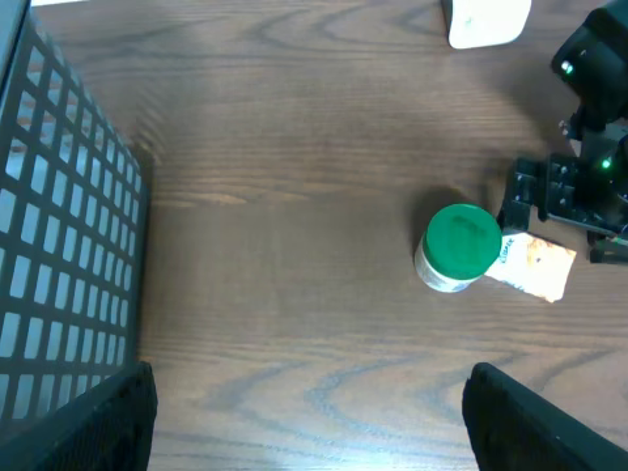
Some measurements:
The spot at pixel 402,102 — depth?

The depth is 52.0 cm.

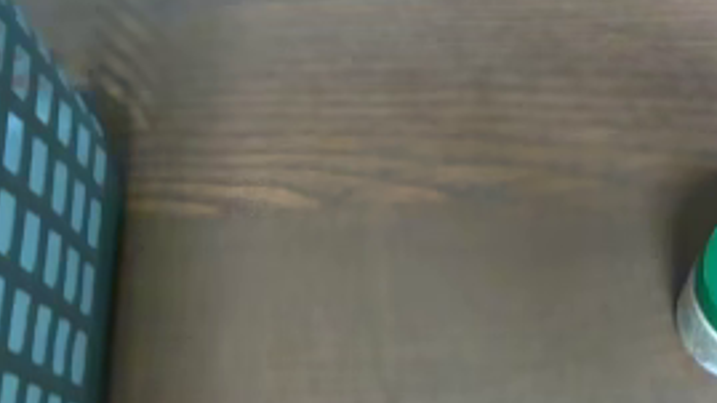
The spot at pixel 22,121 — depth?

The depth is 39.6 cm.

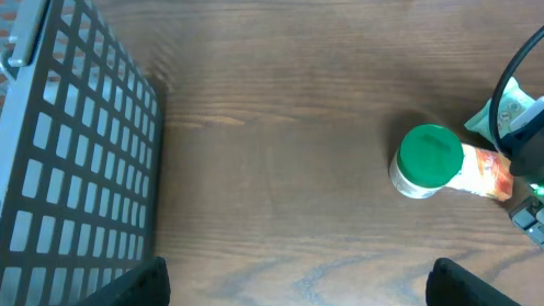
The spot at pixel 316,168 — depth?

The depth is 46.4 cm.

